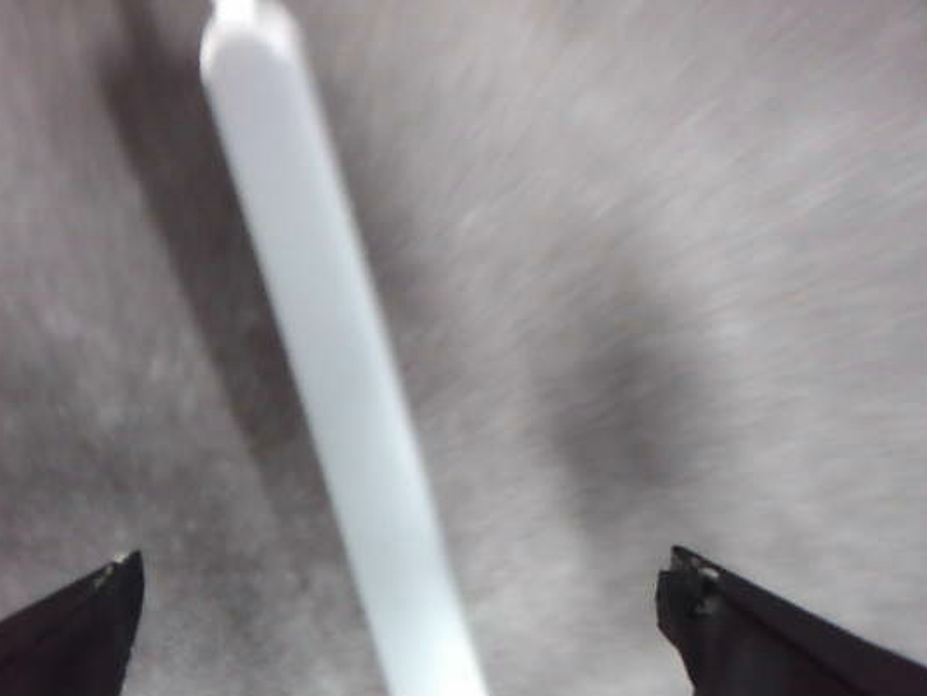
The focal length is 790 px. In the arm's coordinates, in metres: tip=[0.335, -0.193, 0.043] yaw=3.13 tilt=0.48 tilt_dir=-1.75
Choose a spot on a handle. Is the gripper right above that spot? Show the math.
Handle: pixel (349, 434)
Where the gripper would land: (392, 563)
Gap right in the picture ≈ -0.008 m
Gap up in the picture ≈ 0.027 m
Picture right, in the arm's axes = (cos(yaw), sin(yaw)) = (cos(3.13), sin(3.13)) = (-1.000, 0.012)
Picture up, in the arm's axes = (-sin(yaw), cos(yaw)) = (-0.012, -1.000)
Move = gap right × picture right + gap up × picture up = -0.008 × (-1.000, 0.012) + 0.027 × (-0.012, -1.000) = (0.008, -0.027) m
Goal = tip + move = (0.335, -0.193) + (0.008, -0.027) = (0.343, -0.220) m
Length of the move = √(0.008² + (-0.027)²) = 0.028 m
Lined up (within 0.02 m)? 0.028 ≥ 0.02, so no
